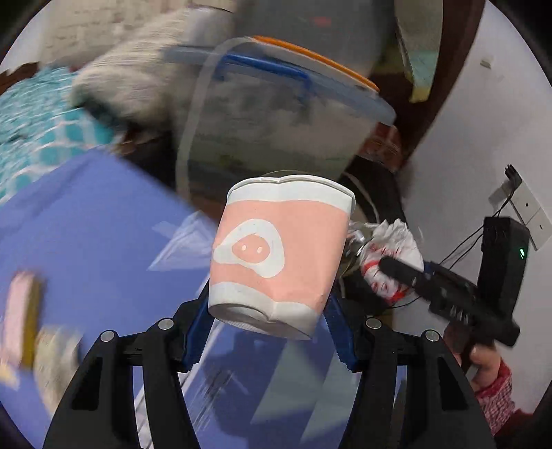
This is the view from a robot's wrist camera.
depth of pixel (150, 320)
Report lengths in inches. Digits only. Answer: 6.6
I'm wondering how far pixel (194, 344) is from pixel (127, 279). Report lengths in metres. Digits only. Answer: 0.165
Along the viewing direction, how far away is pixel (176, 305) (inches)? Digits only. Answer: 7.3
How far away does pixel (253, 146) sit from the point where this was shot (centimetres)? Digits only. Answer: 39.4
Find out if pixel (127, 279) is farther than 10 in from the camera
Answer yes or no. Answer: no
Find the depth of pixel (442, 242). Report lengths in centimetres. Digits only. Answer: 63.0
